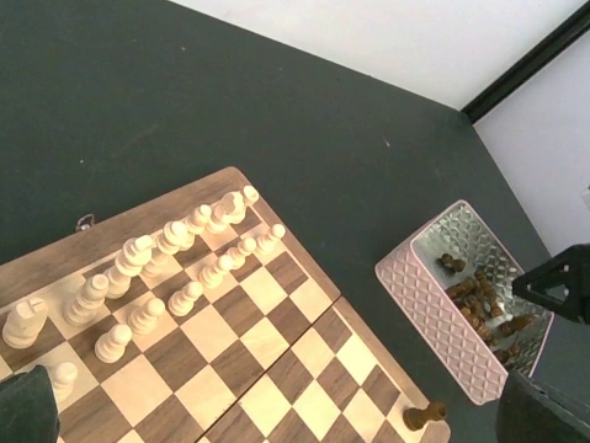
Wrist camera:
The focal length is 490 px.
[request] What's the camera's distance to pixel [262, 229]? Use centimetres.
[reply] I'd estimate 39.2 cm.
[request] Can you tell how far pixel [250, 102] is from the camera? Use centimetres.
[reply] About 52.9 cm.
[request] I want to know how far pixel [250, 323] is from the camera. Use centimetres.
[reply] It's about 33.3 cm away.
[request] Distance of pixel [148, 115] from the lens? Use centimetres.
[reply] Roughly 42.4 cm from the viewpoint.
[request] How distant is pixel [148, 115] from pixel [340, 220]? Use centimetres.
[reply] Straight line: 21.5 cm.
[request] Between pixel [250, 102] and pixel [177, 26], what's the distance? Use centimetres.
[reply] approx 11.8 cm
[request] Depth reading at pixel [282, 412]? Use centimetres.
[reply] It's roughly 30.8 cm from the lens.
